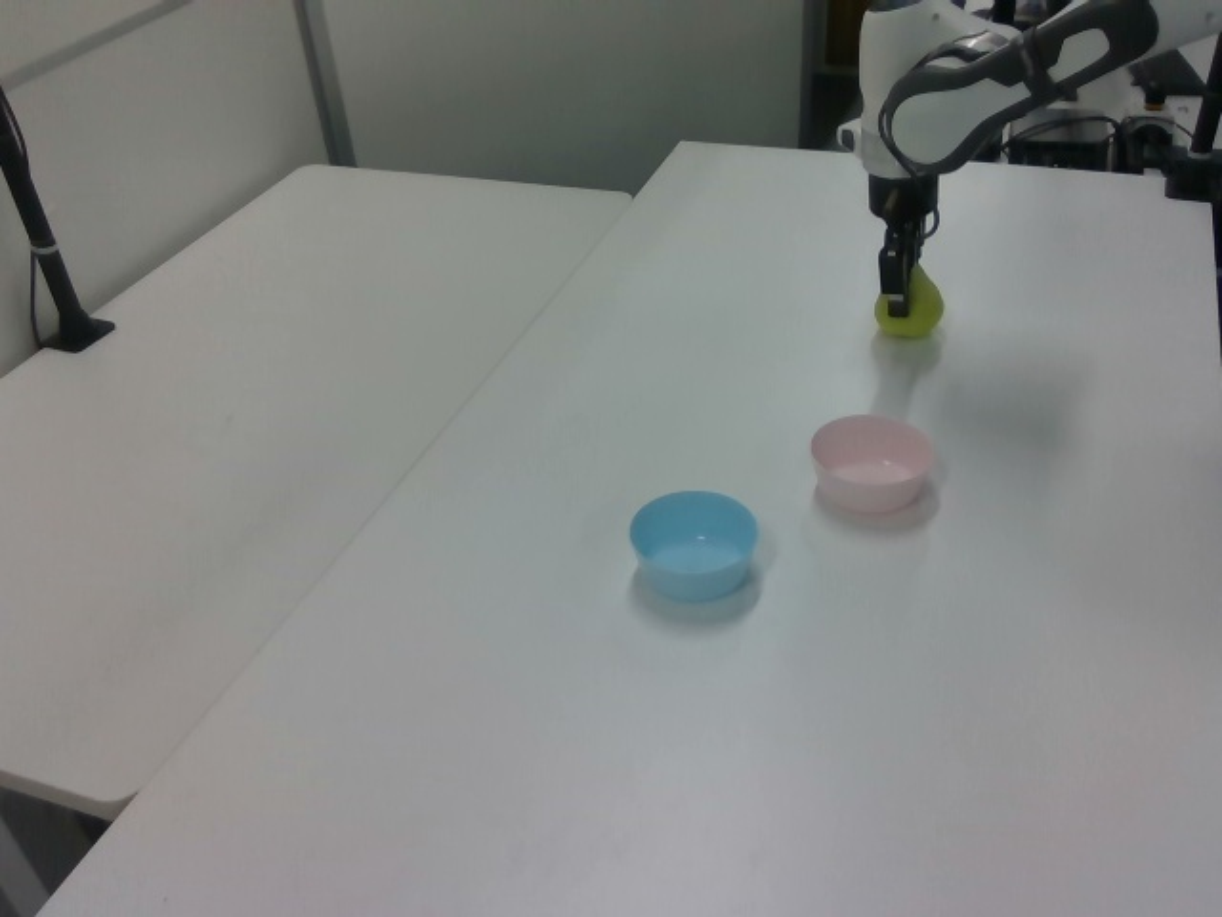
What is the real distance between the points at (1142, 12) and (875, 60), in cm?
28.2
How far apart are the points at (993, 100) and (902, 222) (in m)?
0.245
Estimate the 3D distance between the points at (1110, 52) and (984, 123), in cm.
12.0
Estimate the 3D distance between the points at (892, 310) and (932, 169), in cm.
25.6
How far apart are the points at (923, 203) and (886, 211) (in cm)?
3.9
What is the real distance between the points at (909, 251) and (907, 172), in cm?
10.6
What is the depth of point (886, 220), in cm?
127.6
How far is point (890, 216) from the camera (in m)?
1.270
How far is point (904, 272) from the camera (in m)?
1.277
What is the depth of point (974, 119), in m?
1.050
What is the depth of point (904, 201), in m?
1.253
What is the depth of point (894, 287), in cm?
130.3
